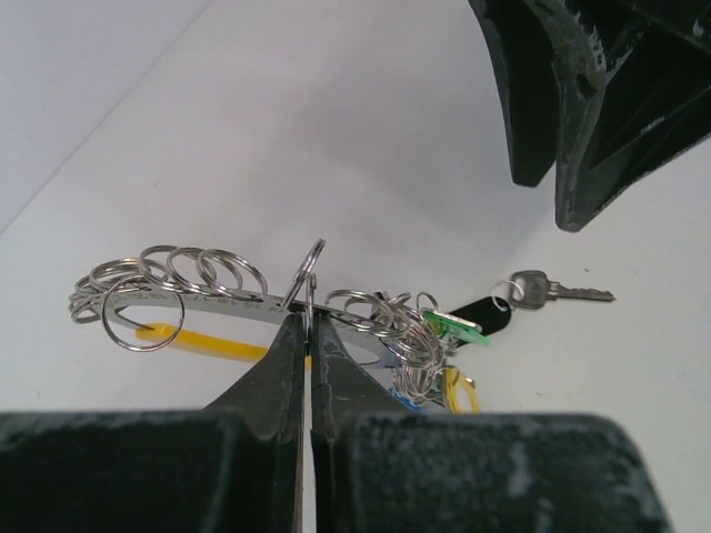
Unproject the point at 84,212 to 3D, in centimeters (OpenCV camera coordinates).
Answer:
(-28.7, -5.7, 48.4)

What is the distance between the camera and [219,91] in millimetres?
491

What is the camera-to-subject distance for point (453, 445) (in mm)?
33

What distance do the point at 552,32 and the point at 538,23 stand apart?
3.7 cm

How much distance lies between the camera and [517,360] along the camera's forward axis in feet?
0.884

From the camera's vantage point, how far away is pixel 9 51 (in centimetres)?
45.8

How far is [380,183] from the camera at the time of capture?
359mm

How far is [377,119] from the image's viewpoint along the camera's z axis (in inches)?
15.37

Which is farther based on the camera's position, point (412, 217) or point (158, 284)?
point (412, 217)

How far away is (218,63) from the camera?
0.515m

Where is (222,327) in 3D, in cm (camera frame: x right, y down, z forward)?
(-10.0, 4.5, 35.1)

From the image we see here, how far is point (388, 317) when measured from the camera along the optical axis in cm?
16.2

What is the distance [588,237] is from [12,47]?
1.812 feet

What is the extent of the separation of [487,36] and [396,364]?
13.0 cm

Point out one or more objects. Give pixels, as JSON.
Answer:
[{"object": "keyring", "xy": [181, 320]}]

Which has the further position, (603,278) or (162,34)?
(162,34)

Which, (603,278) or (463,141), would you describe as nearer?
(603,278)

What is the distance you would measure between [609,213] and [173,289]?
255 millimetres
